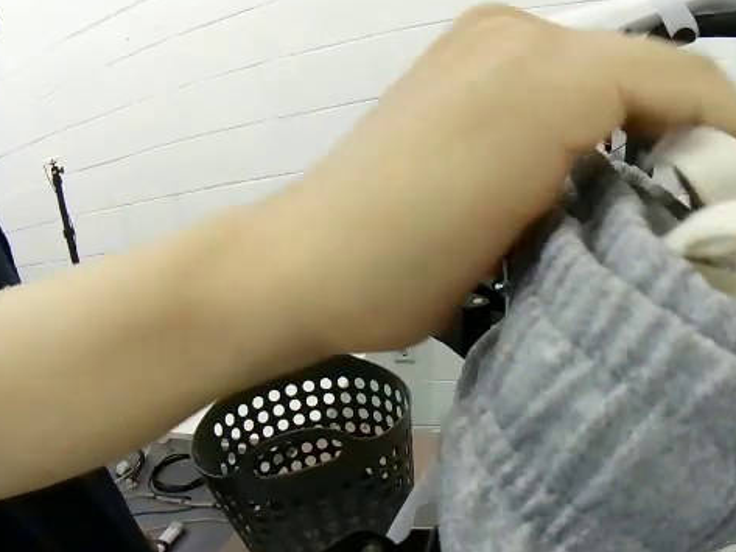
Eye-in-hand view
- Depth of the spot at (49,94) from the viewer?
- The camera is 2.06 m from the spot at (49,94).
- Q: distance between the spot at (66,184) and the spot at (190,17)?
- The distance is about 0.93 m.
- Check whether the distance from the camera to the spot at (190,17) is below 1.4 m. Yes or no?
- No.
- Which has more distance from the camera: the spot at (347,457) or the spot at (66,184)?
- The spot at (66,184) sits farther back.
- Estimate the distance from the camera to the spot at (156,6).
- Roughly 1.80 m.
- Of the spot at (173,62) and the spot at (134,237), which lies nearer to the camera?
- I'd say the spot at (173,62).
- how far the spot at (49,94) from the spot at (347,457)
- Just about 2.29 m.
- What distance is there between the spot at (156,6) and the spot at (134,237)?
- It comes to 0.90 m.
